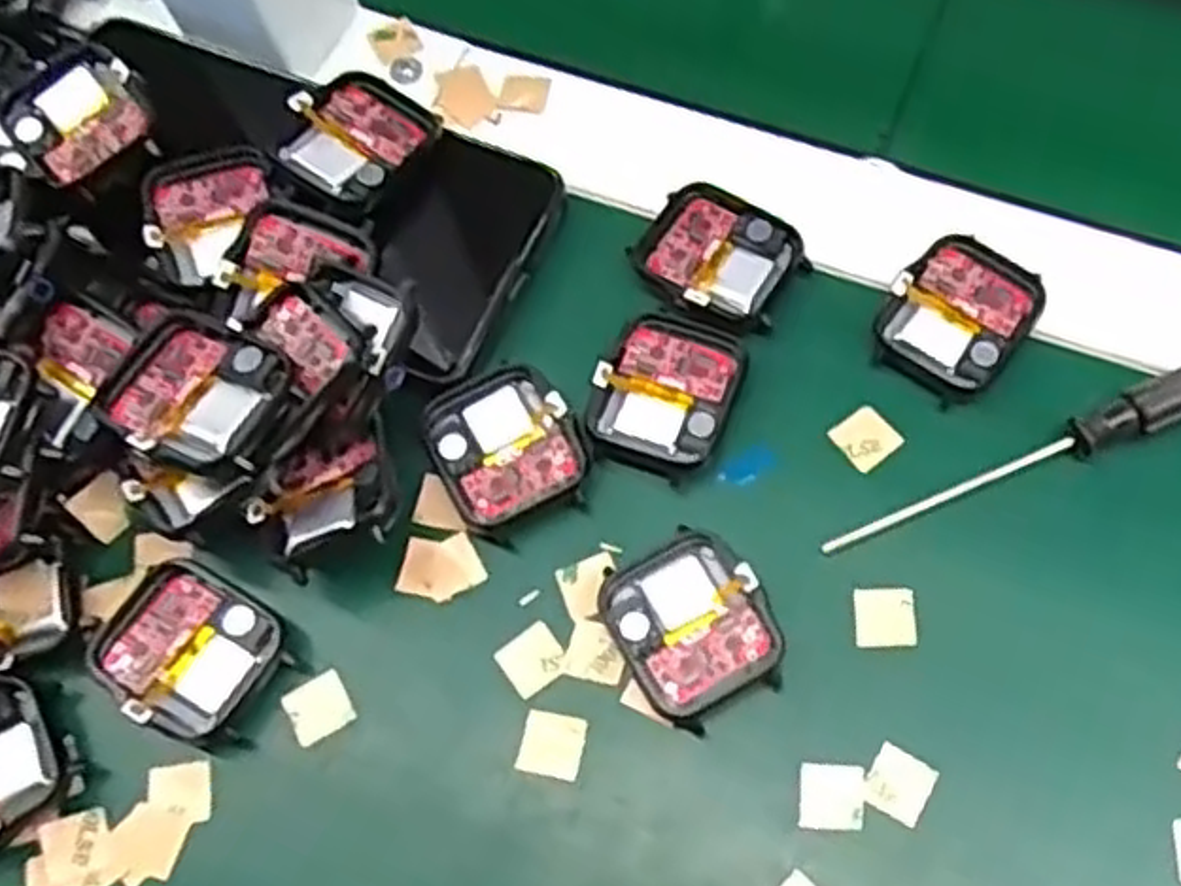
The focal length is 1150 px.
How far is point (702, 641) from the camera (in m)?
0.289
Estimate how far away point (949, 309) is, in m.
0.321
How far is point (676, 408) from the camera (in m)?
0.314
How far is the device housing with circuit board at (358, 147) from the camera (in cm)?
33.3
